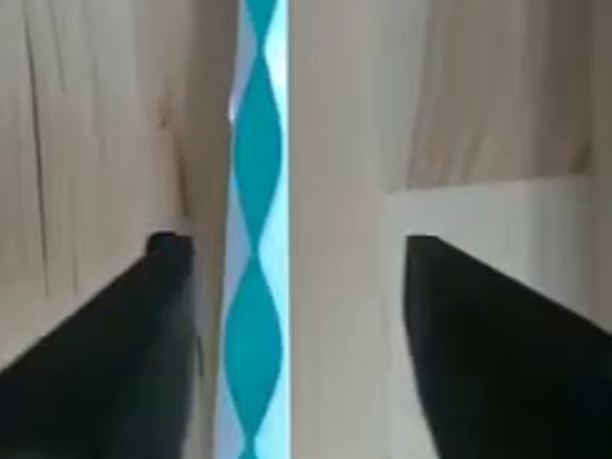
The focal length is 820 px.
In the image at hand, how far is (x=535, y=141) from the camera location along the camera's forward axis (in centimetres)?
16.5

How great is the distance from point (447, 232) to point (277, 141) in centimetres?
4.1

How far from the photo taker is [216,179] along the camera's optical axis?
0.494ft

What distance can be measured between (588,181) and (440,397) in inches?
3.44

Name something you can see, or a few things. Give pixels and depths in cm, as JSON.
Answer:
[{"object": "teal-handled wavy-edged plastic utensil", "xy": [257, 171], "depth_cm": 14.6}]

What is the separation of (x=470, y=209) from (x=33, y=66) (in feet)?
0.287

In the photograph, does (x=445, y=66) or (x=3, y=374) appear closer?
(x=3, y=374)

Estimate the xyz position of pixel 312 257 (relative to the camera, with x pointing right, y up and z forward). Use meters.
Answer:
(0.001, -0.005, 0.159)

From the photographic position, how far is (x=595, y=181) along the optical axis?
0.559 feet

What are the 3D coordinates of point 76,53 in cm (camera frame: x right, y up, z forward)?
(-4.1, 3.1, 13.9)

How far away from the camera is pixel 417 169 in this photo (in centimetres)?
16.0

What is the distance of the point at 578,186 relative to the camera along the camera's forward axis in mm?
170

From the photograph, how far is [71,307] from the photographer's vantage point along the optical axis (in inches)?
5.86

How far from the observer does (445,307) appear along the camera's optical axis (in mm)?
95

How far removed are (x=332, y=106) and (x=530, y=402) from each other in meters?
0.086

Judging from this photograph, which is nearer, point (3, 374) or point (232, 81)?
point (3, 374)

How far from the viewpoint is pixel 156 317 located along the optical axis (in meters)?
0.079
